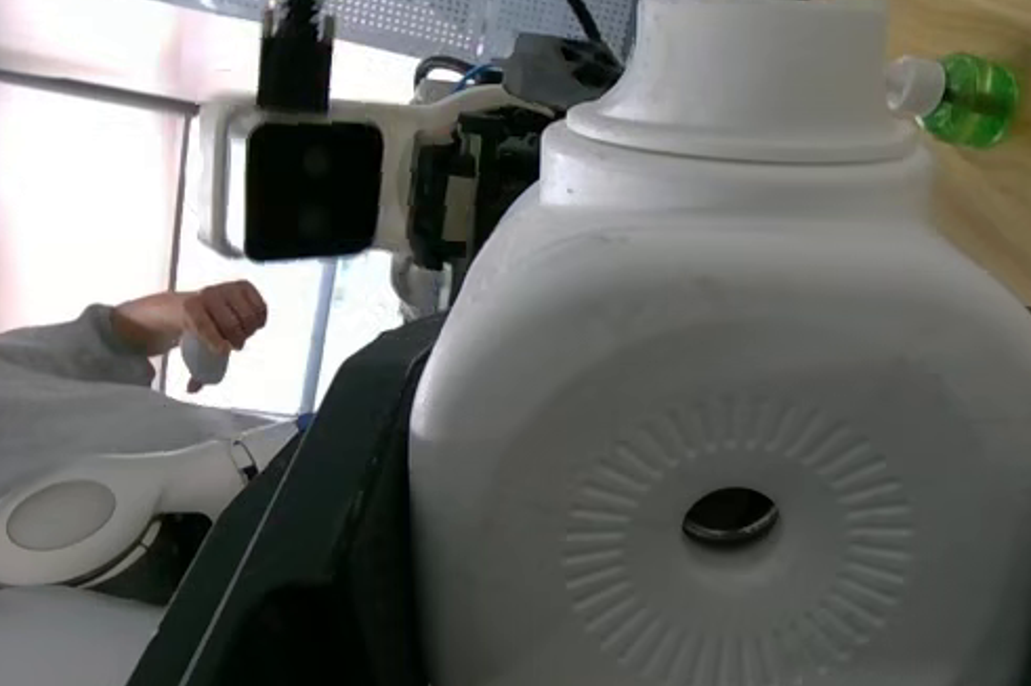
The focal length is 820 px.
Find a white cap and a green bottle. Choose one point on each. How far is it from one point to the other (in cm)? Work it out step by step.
White cap: pixel (916, 80), depth ~ 40.2 cm
Green bottle: pixel (958, 97), depth ~ 40.6 cm
Gap in the image plane ~ 2.4 cm
Depth gap = 40.6 - 40.2 = 0.4 cm
Straight-line distance = sqrt(gap in the image plane**2 + depth gap**2) = sqrt(2.4**2 + 0.4**2) = 2.4 cm
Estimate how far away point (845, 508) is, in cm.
6.9
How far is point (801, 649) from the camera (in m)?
0.07
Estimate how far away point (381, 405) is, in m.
0.07
